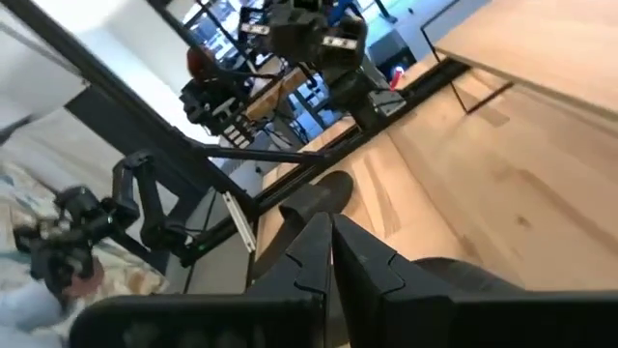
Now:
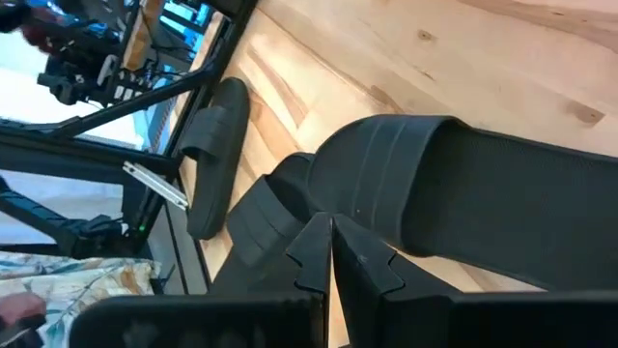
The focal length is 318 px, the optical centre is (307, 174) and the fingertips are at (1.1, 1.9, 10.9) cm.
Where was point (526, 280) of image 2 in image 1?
out of view
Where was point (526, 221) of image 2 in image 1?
out of view
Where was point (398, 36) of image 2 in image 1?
[501, 211]
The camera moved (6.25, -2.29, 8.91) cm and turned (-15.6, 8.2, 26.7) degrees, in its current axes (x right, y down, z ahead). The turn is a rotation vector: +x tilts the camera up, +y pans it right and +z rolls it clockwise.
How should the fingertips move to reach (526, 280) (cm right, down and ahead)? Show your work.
In image 1: out of view, so can't triangulate
Depth by eye ≈ 18.3 cm
Right of the camera ≈ 12.8 cm
Down from the camera ≈ 6.2 cm
From the fingertips = (right, down, depth) - fingertips = (12.8, 6.2, 18.3) - (1.1, 1.9, 10.9) = (11.7, 4.3, 7.4) cm
Would closing now pinch that exact spot? no
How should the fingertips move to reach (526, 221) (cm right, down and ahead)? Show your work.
In image 1: out of view, so can't triangulate
Depth by eye ≈ 18.4 cm
Right of the camera ≈ 12.8 cm
Down from the camera ≈ 2.8 cm
From the fingertips = (right, down, depth) - fingertips = (12.8, 2.8, 18.4) - (1.1, 1.9, 10.9) = (11.7, 0.9, 7.5) cm
Would closing now pinch that exact spot? no
